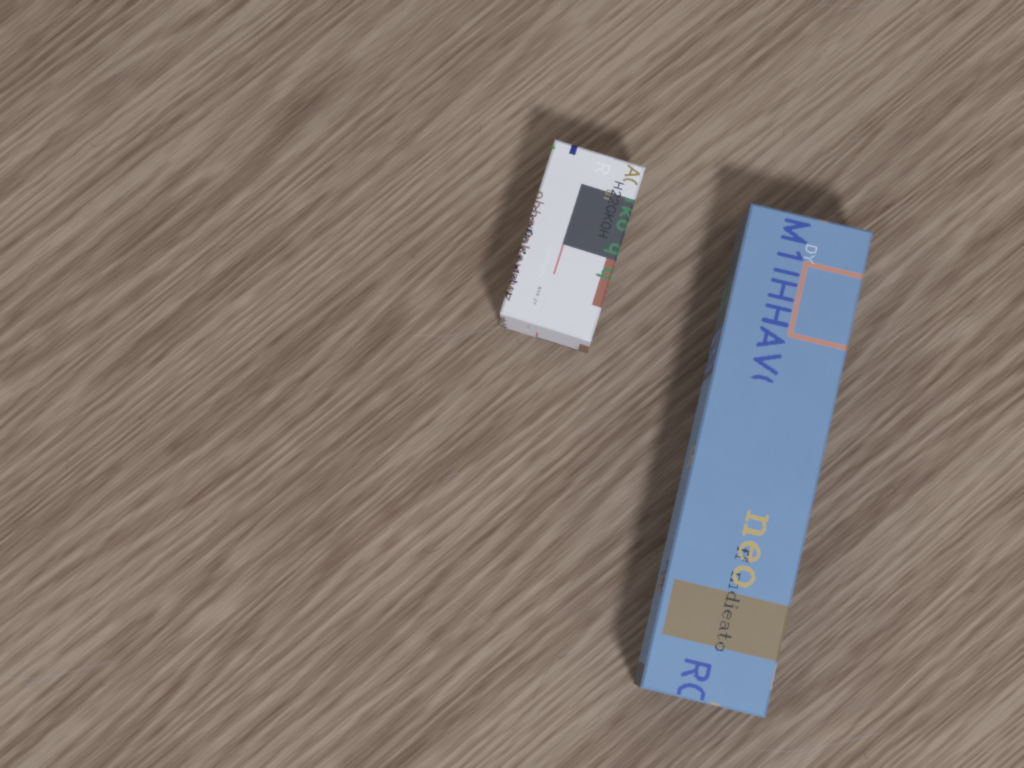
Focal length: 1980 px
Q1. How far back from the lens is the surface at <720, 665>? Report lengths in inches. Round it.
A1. 27

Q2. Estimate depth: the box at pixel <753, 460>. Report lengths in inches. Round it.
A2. 27

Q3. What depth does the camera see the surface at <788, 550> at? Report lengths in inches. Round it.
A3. 27

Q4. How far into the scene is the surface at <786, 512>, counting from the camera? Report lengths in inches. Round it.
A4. 27

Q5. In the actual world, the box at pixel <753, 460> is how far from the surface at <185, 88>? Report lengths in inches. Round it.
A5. 10

